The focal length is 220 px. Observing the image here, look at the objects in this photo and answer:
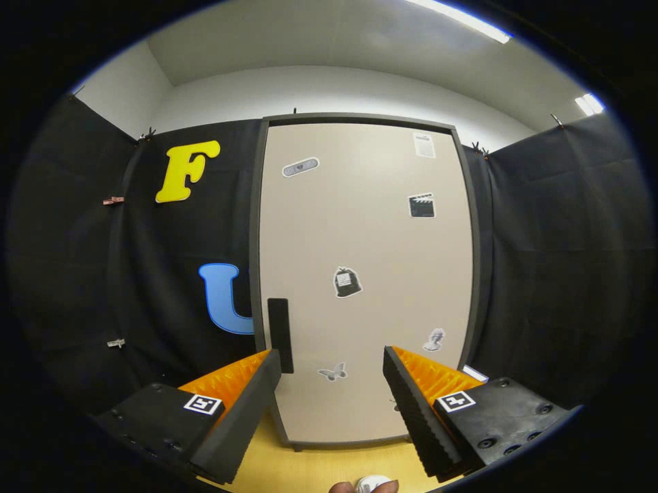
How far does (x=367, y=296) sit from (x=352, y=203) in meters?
0.179

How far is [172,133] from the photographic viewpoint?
74.8 cm

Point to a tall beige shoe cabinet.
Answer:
(361, 274)

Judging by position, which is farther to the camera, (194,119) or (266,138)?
(194,119)

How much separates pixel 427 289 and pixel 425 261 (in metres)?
0.056

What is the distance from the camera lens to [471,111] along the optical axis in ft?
3.432

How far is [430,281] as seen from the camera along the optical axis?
14.37 inches

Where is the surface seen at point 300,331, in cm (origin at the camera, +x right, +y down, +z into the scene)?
(-4.8, 16.3, 34.9)

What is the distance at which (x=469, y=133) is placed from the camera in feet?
3.335

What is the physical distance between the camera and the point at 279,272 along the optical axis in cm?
35.2

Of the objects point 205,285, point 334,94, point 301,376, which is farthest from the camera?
point 334,94

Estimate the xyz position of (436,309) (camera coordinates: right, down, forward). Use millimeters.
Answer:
(195, 130, 362)

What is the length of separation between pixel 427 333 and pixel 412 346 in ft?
0.133

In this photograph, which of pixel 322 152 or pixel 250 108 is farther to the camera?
pixel 250 108

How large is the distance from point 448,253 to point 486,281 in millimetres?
763

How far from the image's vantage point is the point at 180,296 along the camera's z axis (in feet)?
2.364

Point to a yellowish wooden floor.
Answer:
[313,465]

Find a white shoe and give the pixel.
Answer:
[372, 483]

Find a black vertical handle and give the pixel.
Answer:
(279, 334)

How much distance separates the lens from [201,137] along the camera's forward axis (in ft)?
2.540

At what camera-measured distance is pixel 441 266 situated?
1.204ft
